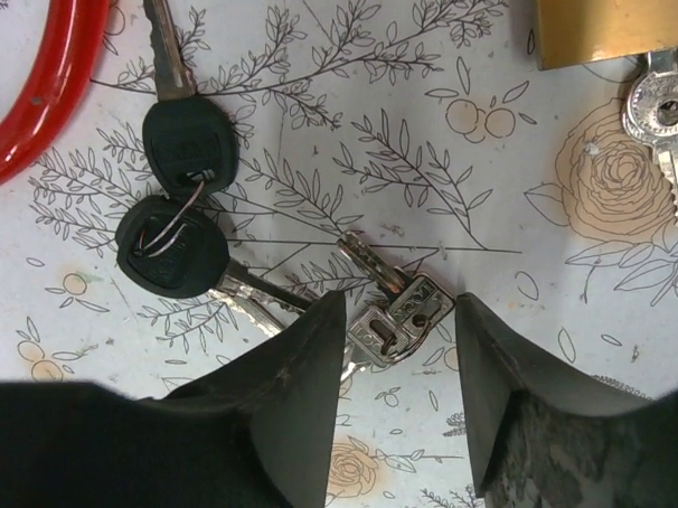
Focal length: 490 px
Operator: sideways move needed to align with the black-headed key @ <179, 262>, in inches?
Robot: 2.5 in to the left
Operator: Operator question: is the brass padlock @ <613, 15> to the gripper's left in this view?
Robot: no
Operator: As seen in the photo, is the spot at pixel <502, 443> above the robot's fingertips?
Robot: no
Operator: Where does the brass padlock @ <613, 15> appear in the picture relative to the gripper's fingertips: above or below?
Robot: above
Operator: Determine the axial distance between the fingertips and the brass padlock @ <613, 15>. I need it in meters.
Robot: 0.027 m
